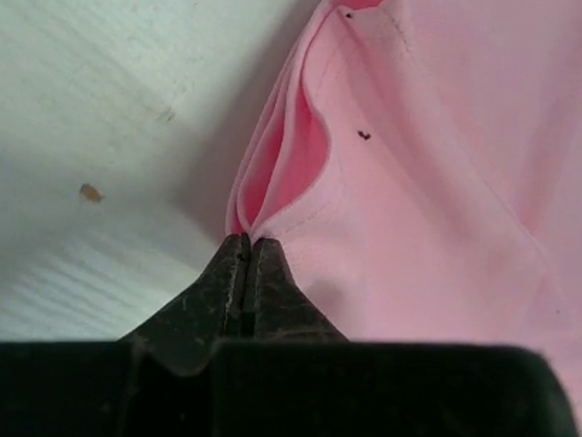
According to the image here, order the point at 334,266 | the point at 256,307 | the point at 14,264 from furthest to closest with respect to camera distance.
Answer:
1. the point at 334,266
2. the point at 14,264
3. the point at 256,307

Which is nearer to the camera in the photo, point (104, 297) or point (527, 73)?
point (104, 297)

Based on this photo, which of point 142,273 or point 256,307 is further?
point 142,273

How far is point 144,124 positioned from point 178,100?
0.46 inches

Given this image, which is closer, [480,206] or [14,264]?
[14,264]

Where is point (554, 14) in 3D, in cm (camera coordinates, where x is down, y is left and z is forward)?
(-8.7, -11.3, 23.6)

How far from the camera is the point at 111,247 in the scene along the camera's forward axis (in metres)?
0.15

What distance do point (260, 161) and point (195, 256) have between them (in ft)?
0.12

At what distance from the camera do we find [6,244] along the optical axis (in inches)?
5.42

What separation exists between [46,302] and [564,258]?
0.27 m

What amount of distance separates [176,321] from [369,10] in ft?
0.39

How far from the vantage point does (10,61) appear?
12.3 cm

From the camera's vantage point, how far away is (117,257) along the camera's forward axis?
0.516 feet

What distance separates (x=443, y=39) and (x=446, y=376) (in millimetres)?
190

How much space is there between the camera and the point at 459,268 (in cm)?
24.7

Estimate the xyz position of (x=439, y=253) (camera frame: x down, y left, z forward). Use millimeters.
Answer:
(14, -62, 235)

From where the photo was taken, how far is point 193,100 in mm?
153

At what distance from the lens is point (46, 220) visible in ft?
0.46

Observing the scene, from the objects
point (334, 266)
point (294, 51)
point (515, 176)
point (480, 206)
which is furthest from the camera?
point (515, 176)

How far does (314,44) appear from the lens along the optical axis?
0.541ft

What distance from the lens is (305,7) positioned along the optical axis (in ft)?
0.54

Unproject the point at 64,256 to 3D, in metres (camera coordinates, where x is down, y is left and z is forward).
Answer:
(0.010, 0.061, 0.148)

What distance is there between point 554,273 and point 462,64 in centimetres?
14.9
